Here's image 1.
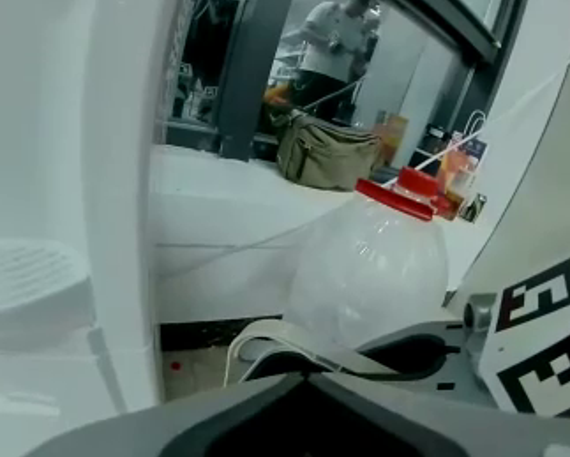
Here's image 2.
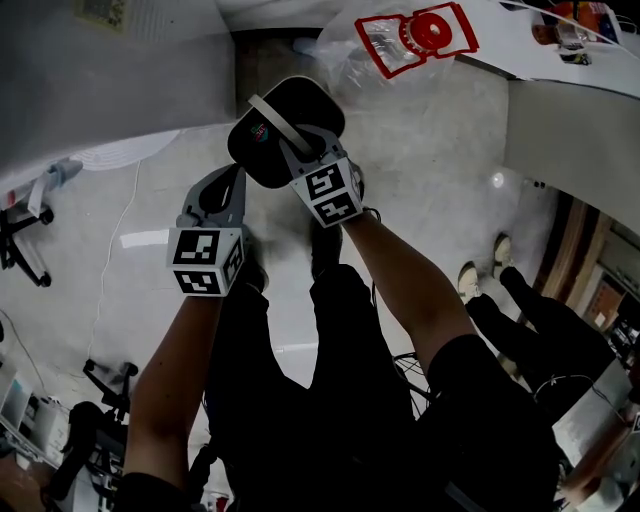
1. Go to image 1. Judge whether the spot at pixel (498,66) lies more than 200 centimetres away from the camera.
No.
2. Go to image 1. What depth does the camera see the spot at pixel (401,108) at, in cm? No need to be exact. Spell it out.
One hundred five centimetres.
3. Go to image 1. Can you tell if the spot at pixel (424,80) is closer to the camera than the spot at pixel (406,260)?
No.
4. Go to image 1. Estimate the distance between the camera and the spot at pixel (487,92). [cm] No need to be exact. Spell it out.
Eighty-seven centimetres.
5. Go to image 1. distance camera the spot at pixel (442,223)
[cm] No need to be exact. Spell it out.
Seventy-eight centimetres.
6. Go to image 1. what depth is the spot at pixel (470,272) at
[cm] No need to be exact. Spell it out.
Ninety-five centimetres.
